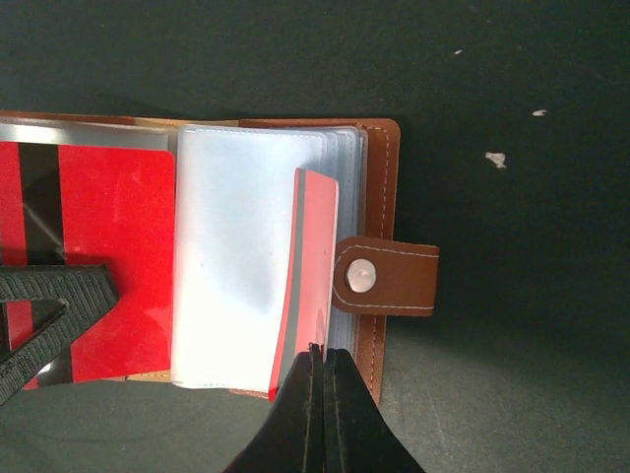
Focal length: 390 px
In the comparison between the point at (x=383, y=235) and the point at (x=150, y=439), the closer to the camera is the point at (x=383, y=235).
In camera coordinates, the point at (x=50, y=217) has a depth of one hundred twenty-six millimetres.
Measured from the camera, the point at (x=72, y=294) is one hundred twenty-six millimetres away.
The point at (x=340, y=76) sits one hundred thirty-five millimetres from the camera.
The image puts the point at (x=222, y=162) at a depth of one hundred thirty-three millimetres.
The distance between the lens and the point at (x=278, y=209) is one hundred thirty-two millimetres.
